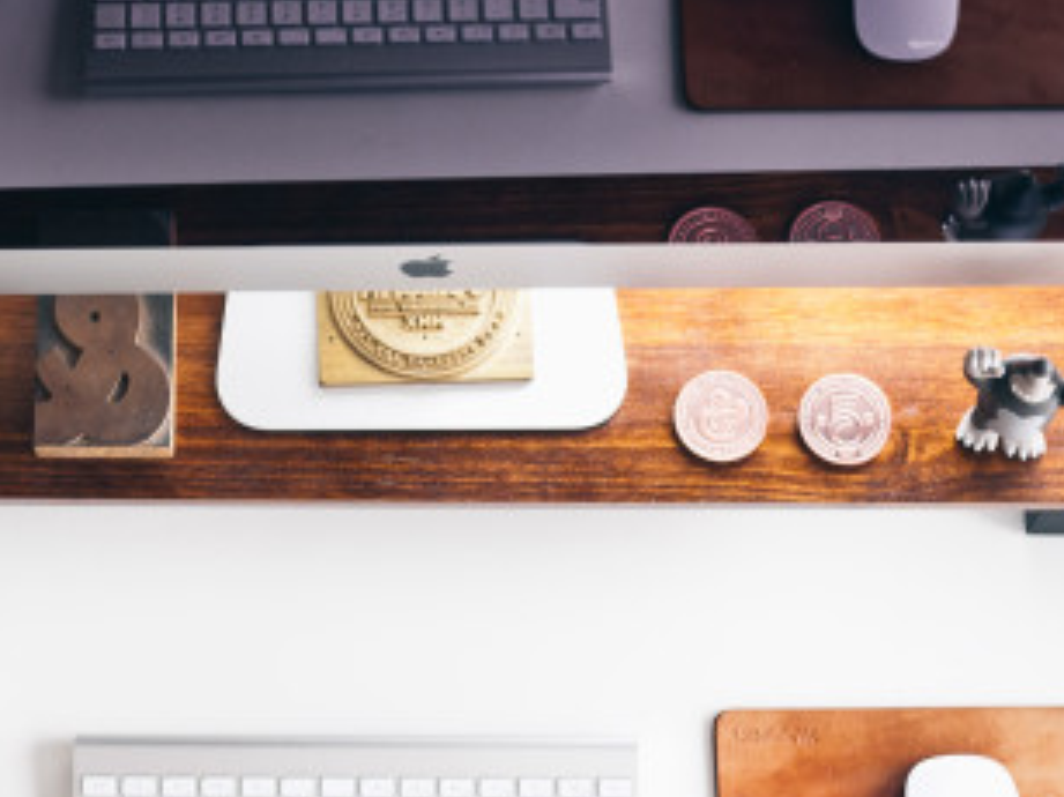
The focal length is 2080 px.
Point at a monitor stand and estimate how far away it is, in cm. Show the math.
Pixel: (459, 407)
Edge pixels: (216, 375), (625, 372)
Apparent size = √((625 - 216)² + (375 - 372)²) = 409 px
Real size ≈ 19.0 cm
Depth = focal length · real size / apparent size = 2080 · 19.0 / 409 = 96.6 cm
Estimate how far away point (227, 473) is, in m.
0.95
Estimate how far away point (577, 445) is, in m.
0.96
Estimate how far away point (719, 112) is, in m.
0.82
